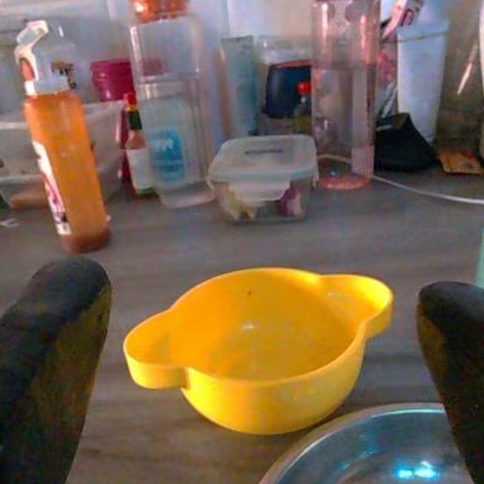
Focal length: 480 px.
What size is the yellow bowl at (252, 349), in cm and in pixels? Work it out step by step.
Physical size ≈ 11.3 cm
Edges: (126, 337), (361, 360)
Size in pixels = sqrt((361 - 126)^2 + (360 - 337)^2) = 236 px
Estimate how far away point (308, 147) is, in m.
0.517
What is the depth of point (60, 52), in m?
0.644
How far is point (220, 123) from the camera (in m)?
0.708
